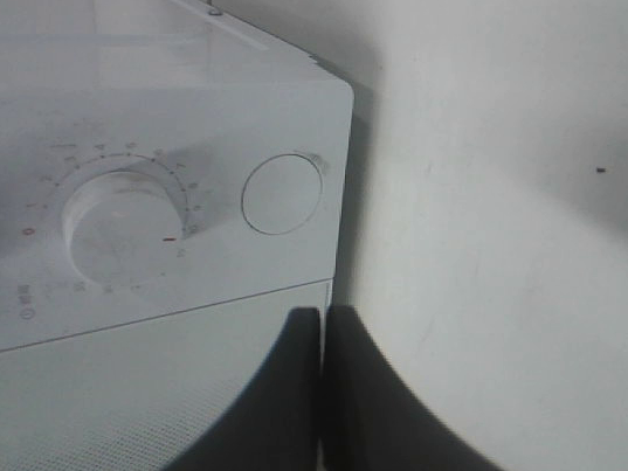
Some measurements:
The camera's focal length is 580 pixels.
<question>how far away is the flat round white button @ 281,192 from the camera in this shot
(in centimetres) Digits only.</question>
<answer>23.5</answer>
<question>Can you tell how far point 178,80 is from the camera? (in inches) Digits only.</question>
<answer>8.3</answer>
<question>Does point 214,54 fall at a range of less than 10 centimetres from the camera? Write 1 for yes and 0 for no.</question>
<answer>0</answer>
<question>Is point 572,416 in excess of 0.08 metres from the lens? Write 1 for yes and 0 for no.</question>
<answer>1</answer>
